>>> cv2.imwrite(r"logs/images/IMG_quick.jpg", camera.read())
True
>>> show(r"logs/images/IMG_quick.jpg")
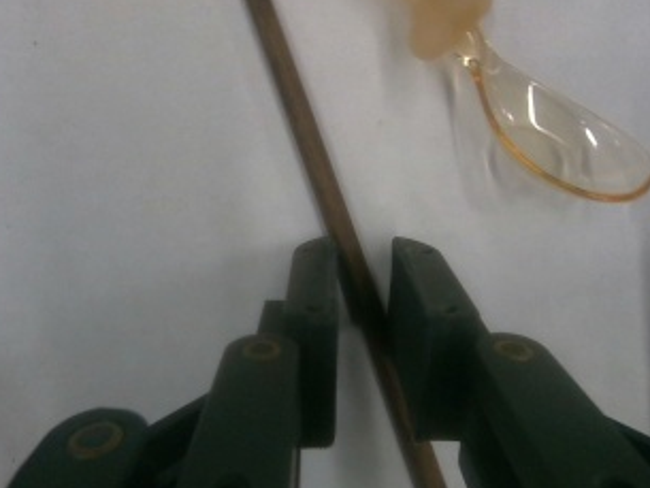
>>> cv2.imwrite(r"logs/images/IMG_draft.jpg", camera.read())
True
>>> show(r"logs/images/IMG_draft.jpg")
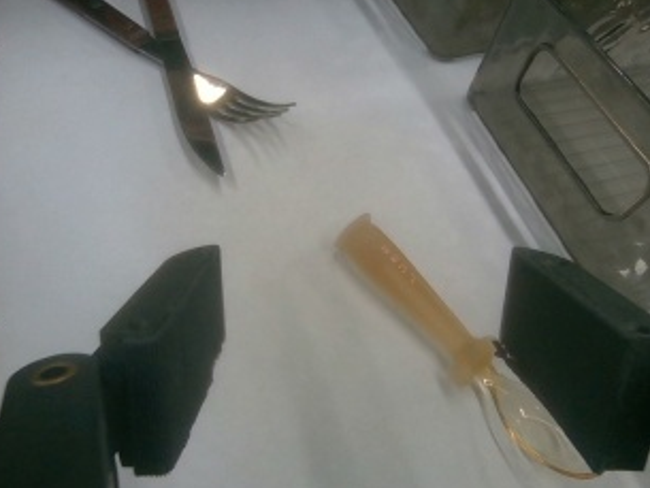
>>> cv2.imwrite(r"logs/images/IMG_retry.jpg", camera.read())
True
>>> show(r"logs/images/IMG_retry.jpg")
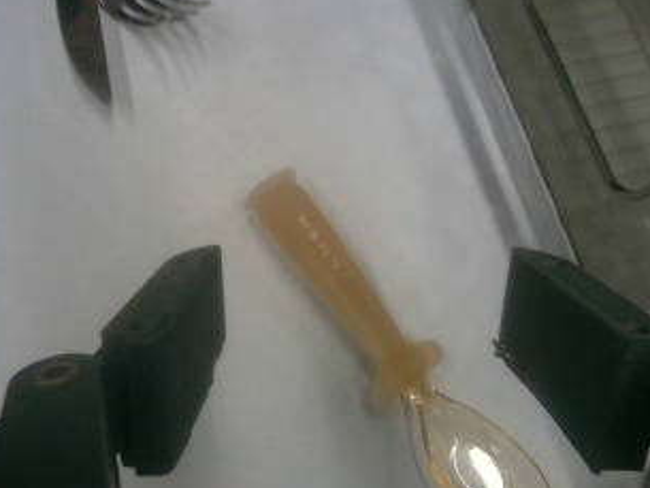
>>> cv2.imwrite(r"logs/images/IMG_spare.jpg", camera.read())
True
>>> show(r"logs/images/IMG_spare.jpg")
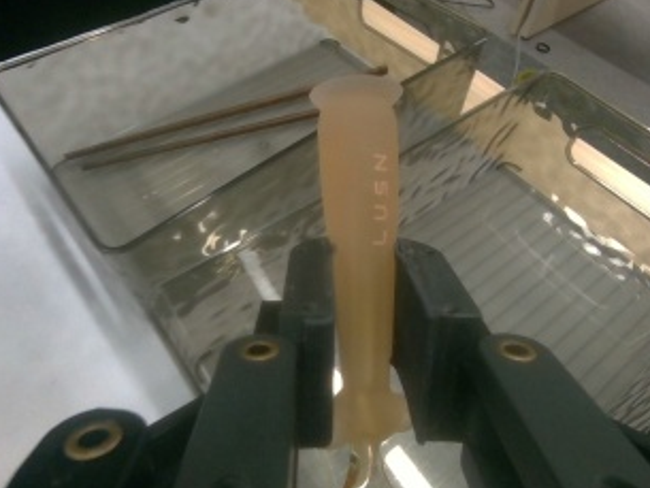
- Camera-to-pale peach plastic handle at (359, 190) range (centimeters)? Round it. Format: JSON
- {"answer_cm": 8}
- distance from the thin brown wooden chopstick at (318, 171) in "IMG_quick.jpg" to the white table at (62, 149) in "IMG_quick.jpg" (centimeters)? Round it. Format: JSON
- {"answer_cm": 6}
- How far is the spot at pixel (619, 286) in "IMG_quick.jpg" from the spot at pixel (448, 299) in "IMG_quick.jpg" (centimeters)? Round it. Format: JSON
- {"answer_cm": 7}
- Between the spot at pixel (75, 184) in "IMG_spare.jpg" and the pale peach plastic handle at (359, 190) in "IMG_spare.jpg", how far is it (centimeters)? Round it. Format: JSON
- {"answer_cm": 28}
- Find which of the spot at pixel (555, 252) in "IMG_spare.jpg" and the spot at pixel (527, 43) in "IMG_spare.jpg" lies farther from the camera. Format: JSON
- {"answer": "spot at pixel (527, 43) in \"IMG_spare.jpg\""}
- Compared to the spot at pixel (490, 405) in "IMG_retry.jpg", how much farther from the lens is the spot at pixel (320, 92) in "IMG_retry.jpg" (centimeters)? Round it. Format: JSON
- {"answer_cm": 3}
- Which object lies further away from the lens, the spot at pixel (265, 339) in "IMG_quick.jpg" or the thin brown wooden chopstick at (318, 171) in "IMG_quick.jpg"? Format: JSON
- {"answer": "thin brown wooden chopstick at (318, 171) in \"IMG_quick.jpg\""}
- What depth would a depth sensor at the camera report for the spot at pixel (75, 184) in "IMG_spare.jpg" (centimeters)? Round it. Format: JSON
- {"answer_cm": 31}
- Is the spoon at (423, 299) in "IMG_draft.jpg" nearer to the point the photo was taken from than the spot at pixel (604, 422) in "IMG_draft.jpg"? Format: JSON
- {"answer": false}
